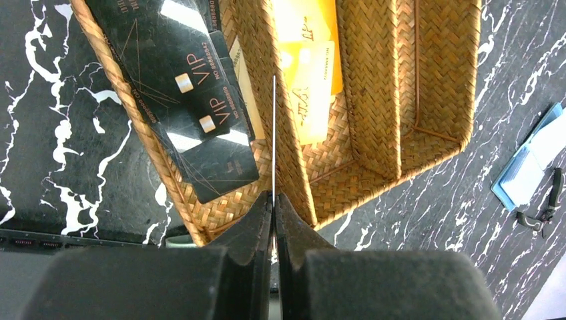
The point at (99, 180) and the point at (326, 159) differ in depth, and the closer of them is the point at (99, 180).
The distance from the camera to the point at (344, 161) exceeds that to the basket at (374, 100) by six centimetres.
Between the basket at (374, 100) and the point at (328, 237), the distance is sixteen centimetres.
The point at (328, 237) has a depth from the camera of thirty-two centimetres.
From the viewpoint of this photo, the point at (374, 90) is twenty-two centimetres away.
The real-world distance between the point at (374, 90) and the point at (99, 180) is approximately twenty-one centimetres.
